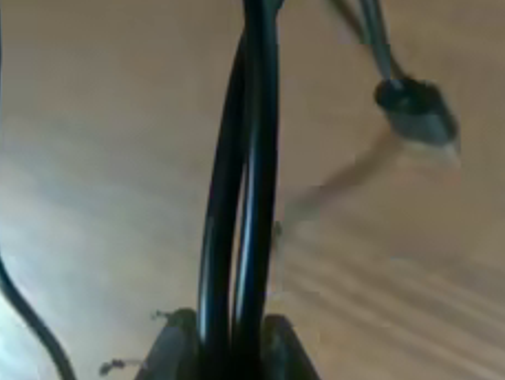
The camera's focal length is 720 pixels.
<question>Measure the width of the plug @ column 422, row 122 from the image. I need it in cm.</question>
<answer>3.8</answer>
